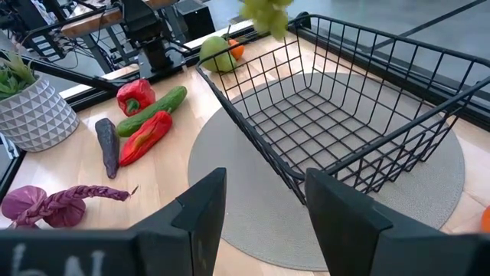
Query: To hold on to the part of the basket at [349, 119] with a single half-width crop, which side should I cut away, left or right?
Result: left
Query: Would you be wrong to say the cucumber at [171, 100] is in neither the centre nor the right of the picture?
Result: no
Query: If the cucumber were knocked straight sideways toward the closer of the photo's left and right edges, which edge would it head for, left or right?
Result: left
